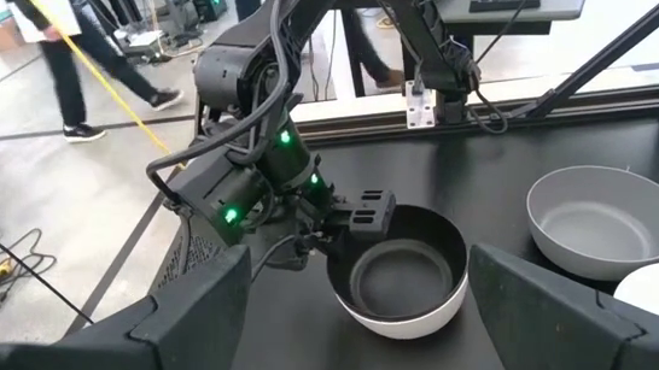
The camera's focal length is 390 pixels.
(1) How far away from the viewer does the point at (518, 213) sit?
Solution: Close to 55.3 cm.
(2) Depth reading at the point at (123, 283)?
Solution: I'd estimate 182.5 cm.
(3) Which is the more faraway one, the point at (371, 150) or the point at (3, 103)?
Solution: Looks like the point at (3, 103).
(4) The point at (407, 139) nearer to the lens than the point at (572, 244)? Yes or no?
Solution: No
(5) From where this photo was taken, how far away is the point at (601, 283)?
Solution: Looks like 44.8 cm.
